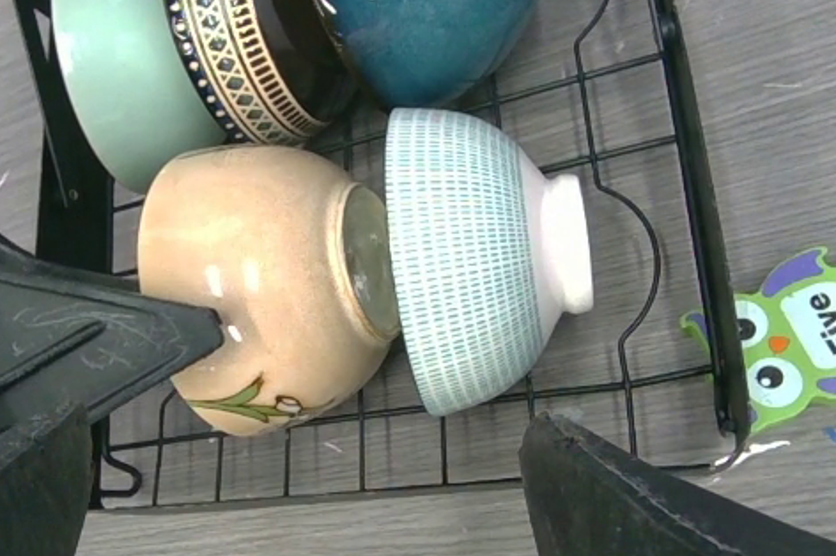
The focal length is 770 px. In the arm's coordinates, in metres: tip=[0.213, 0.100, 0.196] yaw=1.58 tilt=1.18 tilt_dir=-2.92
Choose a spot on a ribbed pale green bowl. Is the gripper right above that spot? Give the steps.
Ribbed pale green bowl: at (464, 264)
Where the gripper would land: (521, 481)
Offset right in the image: about 0.011 m (measured parallel to the ground, though from here the point appears left of the landing spot)
Offset up in the image: about 0.058 m
Image right, in the arm's axes = (cos(yaw), sin(yaw)) = (cos(1.58), sin(1.58)) = (-0.009, 1.000)
Image up, in the arm's axes = (-sin(yaw), cos(yaw)) = (-1.000, -0.009)
Move = offset right * image right + offset up * image up = 0.011 * (-0.009, 1.000) + 0.058 * (-1.000, -0.009) = (-0.058, 0.010) m
Goal = tip + move = (0.213, 0.100) + (-0.058, 0.010) = (0.155, 0.110) m
Length of the move = sqrt((-0.058)^2 + 0.010^2) = 0.059 m
Lined up (within 0.02 m)? 0.059 >= 0.02, so no
